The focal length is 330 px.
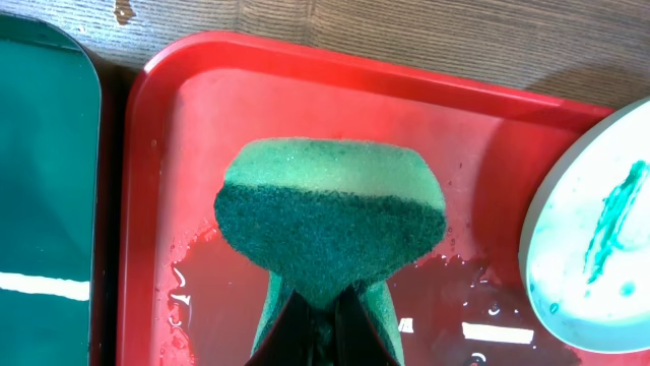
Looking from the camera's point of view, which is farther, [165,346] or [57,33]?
[165,346]

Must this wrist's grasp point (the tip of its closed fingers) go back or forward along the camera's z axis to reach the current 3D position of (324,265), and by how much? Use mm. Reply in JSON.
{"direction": "back", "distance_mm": 17}

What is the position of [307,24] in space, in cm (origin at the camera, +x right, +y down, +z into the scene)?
(-1.0, -8.5, 17.6)

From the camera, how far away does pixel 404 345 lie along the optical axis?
228 mm

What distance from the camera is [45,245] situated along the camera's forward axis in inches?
7.07

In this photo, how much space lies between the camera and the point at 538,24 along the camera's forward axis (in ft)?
0.629

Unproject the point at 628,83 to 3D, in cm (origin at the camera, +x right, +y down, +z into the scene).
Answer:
(19.2, -6.3, 20.7)

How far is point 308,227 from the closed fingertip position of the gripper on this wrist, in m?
0.031

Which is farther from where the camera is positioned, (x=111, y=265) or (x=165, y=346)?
(x=165, y=346)

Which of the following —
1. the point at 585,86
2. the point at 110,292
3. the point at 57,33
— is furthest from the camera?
the point at 585,86

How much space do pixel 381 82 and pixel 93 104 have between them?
0.492 feet

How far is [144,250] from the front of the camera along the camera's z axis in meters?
0.182

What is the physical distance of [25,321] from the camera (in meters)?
0.188

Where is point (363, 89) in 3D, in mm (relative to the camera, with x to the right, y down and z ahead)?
(21, -52, 183)

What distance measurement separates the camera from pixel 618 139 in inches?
7.60

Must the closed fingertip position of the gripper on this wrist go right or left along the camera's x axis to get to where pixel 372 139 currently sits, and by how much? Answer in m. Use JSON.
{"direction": "right", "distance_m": 0.028}

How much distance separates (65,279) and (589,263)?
1.087 feet

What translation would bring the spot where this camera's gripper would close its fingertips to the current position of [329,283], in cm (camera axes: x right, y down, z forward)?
(0.2, -1.0, -1.6)

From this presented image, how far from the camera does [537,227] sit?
204 millimetres

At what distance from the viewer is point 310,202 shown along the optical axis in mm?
75

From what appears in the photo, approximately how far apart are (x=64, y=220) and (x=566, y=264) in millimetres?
312

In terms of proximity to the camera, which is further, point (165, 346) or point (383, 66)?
point (165, 346)

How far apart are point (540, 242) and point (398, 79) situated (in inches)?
5.52

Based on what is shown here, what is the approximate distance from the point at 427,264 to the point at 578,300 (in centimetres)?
12.0

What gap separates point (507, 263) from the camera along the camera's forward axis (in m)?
0.223

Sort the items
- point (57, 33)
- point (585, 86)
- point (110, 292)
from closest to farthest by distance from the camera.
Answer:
point (57, 33) → point (110, 292) → point (585, 86)

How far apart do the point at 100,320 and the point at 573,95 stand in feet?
1.001
